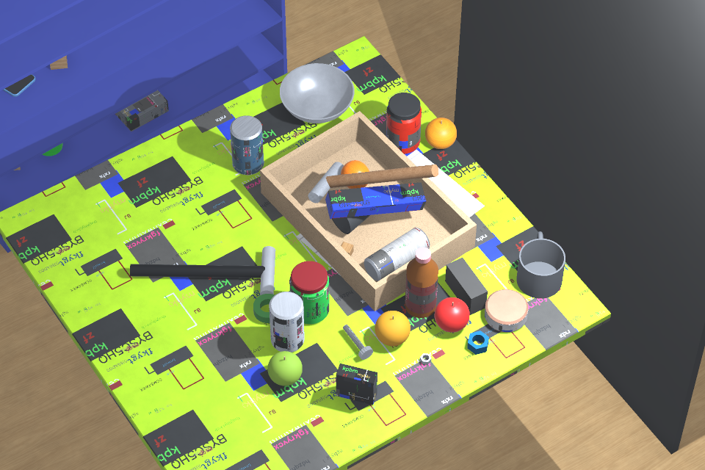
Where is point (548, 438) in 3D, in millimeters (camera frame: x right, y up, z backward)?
(463, -479, -4727)

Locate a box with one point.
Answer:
(356, 384)

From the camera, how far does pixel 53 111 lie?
4943mm

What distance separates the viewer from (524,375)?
483.3 cm

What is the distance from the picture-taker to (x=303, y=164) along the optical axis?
4178 mm

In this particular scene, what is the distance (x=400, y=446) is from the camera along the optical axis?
15.463ft

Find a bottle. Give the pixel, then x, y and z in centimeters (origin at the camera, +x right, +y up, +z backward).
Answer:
(421, 284), at (13.5, -9.6, -388.7)

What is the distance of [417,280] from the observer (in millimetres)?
3881

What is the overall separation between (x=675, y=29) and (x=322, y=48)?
178.2cm

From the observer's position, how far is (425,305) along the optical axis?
155.36 inches

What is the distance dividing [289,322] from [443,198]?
44.9 centimetres

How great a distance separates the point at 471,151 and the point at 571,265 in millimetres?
406

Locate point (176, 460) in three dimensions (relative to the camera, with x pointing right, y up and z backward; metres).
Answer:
(-0.332, -0.426, -3.781)

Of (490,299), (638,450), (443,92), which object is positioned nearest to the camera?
(490,299)

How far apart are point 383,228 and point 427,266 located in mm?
263

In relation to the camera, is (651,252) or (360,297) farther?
(651,252)

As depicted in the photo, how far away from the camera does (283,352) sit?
3.859 meters

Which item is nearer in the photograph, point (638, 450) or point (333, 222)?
point (333, 222)

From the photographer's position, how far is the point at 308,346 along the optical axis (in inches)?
155.02
